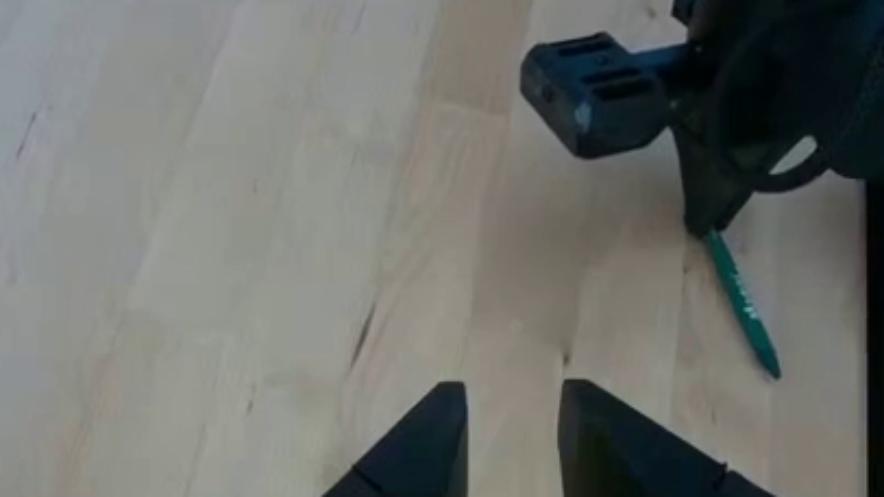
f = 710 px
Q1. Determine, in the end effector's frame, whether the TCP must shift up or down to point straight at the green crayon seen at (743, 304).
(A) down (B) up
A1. A

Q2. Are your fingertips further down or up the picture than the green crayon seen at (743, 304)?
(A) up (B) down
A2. B

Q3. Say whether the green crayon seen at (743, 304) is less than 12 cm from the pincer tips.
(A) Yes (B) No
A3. B

